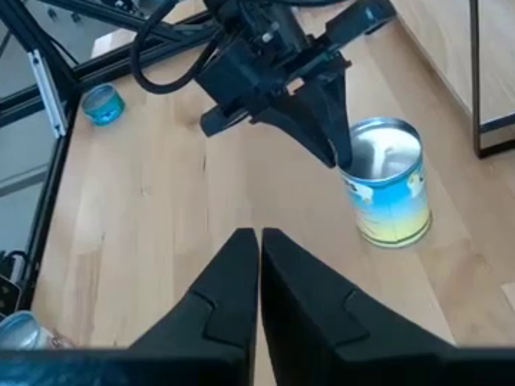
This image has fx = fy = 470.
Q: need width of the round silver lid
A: 5.1 cm
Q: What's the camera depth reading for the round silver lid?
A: 35.8 cm
